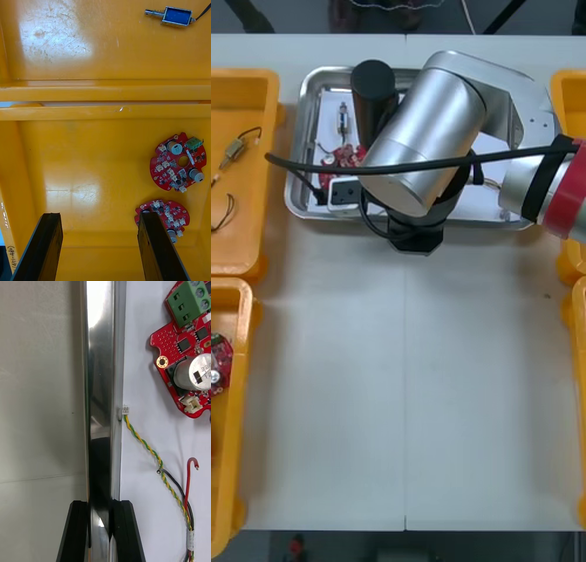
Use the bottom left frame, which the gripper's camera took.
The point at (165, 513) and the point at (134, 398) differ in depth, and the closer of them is the point at (134, 398).
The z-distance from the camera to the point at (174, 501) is 14.3 cm.
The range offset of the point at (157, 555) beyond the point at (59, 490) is 3.9 cm.
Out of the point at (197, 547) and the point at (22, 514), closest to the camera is the point at (22, 514).
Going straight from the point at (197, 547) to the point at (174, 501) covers 6.9 cm.
